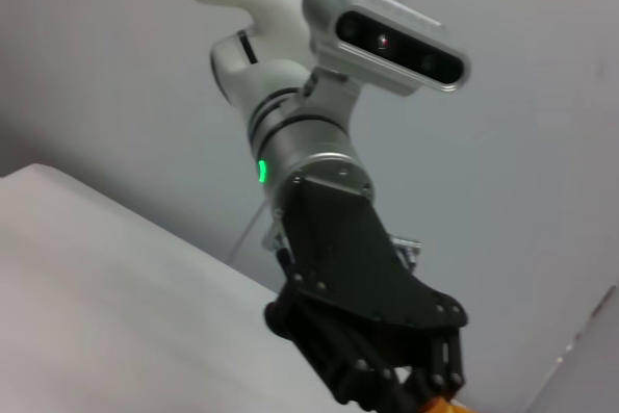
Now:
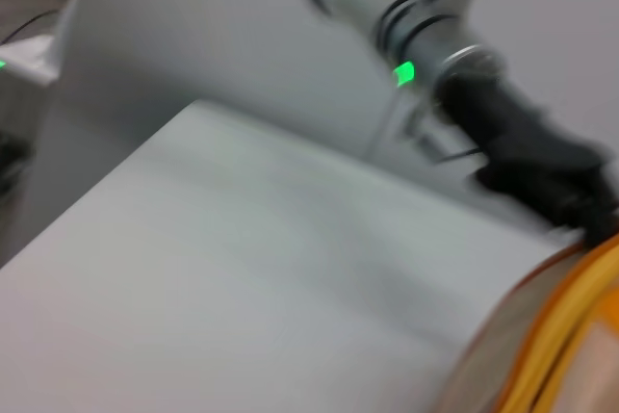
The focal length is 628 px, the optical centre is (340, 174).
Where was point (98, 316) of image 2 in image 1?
out of view
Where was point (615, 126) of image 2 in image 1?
[491, 262]
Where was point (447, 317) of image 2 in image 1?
out of view
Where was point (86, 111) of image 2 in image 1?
out of view
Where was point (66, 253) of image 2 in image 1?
out of view
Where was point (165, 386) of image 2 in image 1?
out of view
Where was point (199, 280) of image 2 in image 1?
out of view
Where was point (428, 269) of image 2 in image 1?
[271, 398]
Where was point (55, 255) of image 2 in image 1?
out of view
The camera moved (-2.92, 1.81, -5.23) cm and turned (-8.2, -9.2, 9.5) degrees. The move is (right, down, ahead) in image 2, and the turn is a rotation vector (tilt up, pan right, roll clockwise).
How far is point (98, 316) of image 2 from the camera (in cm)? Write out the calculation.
Match in image 1: out of view, so can't triangulate
Depth ≈ 36.0 cm
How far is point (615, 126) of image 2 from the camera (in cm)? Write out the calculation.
Match in image 1: (491, 262)
Lens distortion: small
Corrected for the turn = (491, 262) rotated by (8.2, 9.2, -9.5) degrees = (607, 138)
Shift in y = 138 − 126 = 12 px
Pixels from centre = 138 − 174 = -36 px
Depth = (focal length × move down − pixels from centre × move ahead) / shift = (628 × 1.81 − (-36) × (-5.23)) / 12 = (1136.68 − 188.28) / 12 = 948.4 / 12 = 79.0 cm
